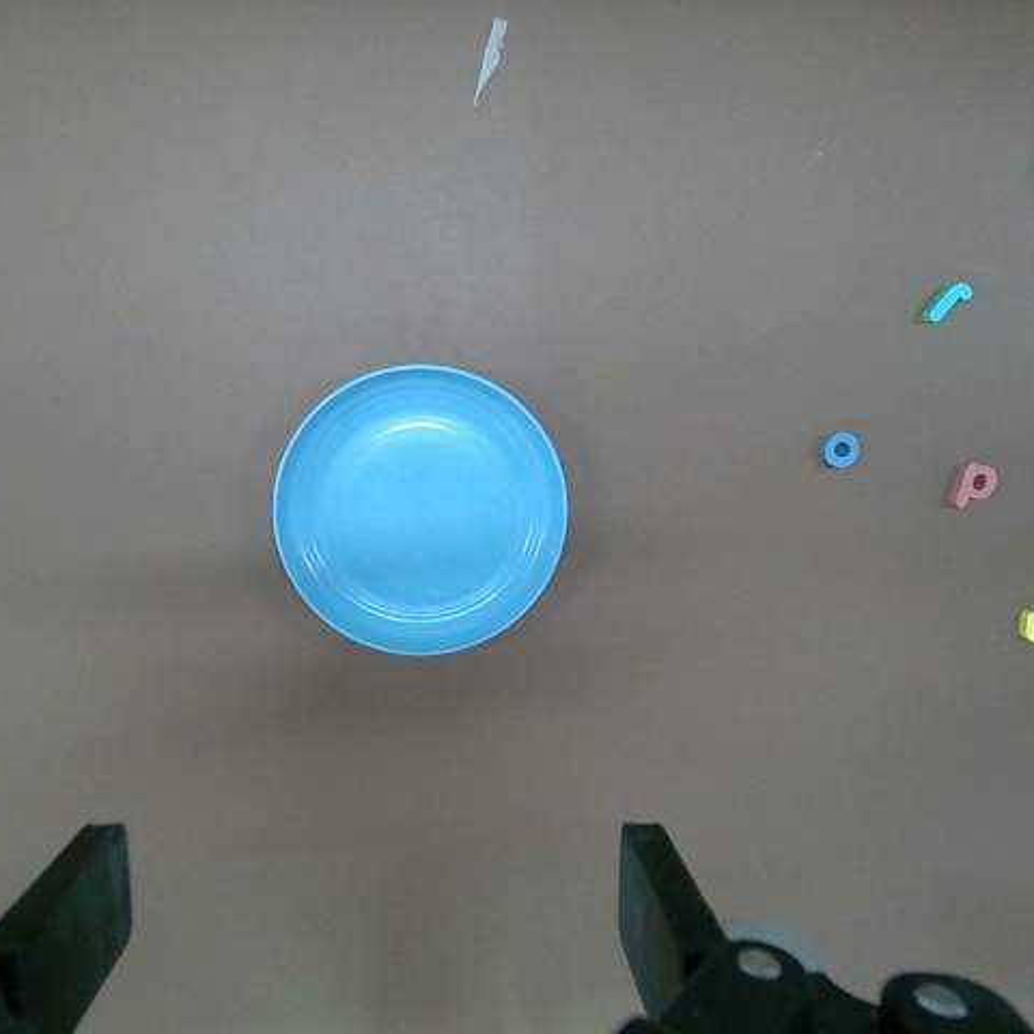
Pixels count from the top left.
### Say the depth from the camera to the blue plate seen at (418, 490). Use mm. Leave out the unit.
575

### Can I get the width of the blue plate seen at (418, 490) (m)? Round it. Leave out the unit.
0.20

